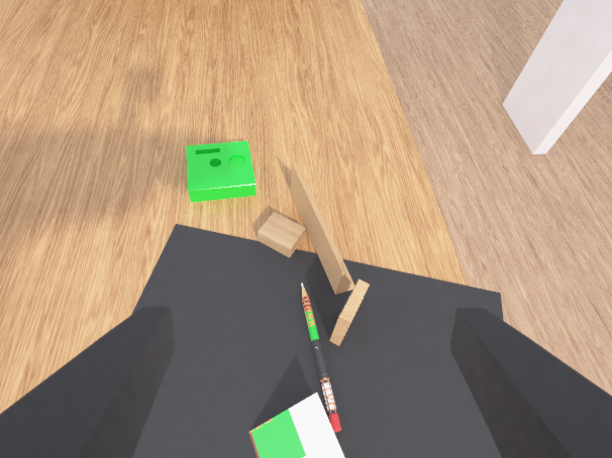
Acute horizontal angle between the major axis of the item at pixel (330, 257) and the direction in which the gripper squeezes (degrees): 70
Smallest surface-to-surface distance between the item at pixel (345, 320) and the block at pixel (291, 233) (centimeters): 8.0
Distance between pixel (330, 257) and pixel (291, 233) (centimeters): 5.7
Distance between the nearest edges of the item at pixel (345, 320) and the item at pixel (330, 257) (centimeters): 1.6
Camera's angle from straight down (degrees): 35
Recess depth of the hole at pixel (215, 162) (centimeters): 0.9
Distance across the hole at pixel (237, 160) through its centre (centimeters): 2.1
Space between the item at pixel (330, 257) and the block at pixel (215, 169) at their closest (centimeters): 4.1
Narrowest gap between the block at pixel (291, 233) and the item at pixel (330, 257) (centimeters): 0.6
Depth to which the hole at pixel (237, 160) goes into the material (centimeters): 0.4
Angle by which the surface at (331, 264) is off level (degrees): 89
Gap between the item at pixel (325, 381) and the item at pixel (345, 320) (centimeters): 1.0
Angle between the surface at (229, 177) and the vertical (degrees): 90
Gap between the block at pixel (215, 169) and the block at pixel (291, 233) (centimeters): 4.3
